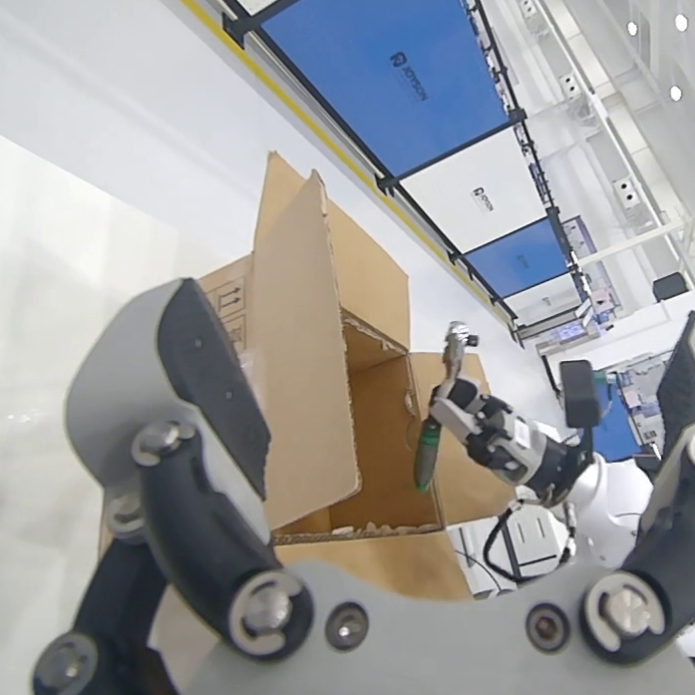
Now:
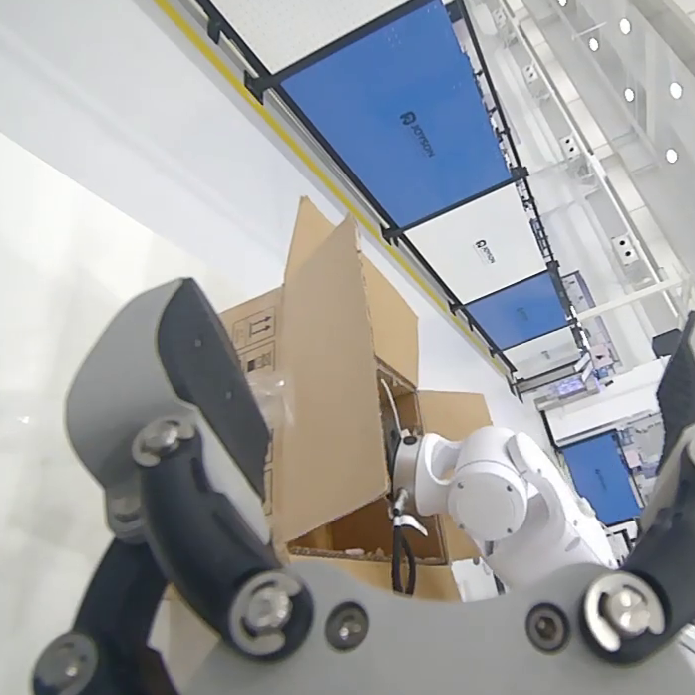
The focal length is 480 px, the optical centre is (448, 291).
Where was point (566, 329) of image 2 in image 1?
[567, 275]
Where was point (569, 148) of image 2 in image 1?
[569, 87]
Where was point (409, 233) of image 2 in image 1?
[405, 182]
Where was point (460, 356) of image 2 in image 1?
[459, 307]
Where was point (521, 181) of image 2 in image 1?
[519, 125]
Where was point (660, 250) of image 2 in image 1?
[662, 192]
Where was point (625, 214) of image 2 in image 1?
[627, 156]
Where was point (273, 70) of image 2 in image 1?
[252, 11]
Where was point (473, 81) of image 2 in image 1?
[467, 18]
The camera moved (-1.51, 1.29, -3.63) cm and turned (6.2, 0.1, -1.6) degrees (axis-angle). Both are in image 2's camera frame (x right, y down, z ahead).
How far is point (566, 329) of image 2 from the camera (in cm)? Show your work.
Match in image 1: (567, 275)
Lens distortion: small
With the camera's turn undone = (567, 275) rotated by (-6.2, -0.1, 1.6) degrees = (566, 330)
Shift in y = 330 - 329 = 1 px, too small to triangulate
Depth: about 551.3 cm
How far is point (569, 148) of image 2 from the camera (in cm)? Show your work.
Match in image 1: (569, 87)
Lens distortion: small
With the camera's turn undone = (569, 87) rotated by (-6.2, -0.1, 1.6) degrees = (568, 149)
Shift in x = 568 - 569 = -1 px, too small to triangulate
Depth: about 727.3 cm
